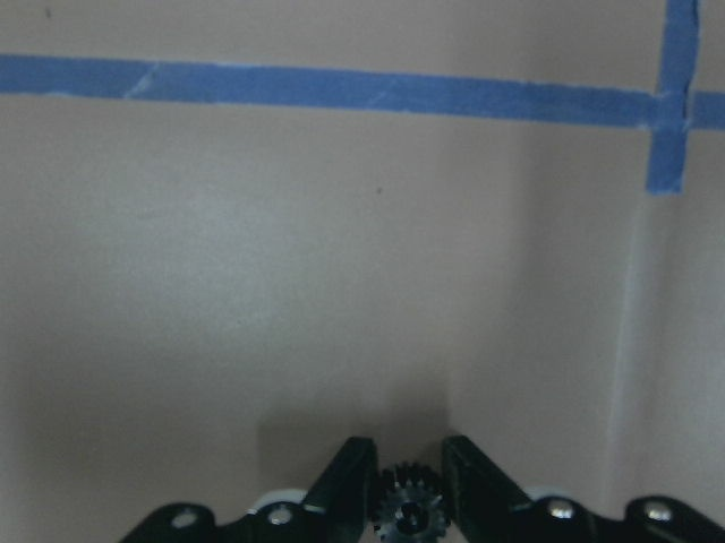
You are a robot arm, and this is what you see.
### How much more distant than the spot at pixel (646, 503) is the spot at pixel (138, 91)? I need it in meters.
roughly 0.038 metres

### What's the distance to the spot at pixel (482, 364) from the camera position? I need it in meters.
roughly 0.148 metres

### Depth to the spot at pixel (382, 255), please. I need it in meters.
roughly 0.143 metres

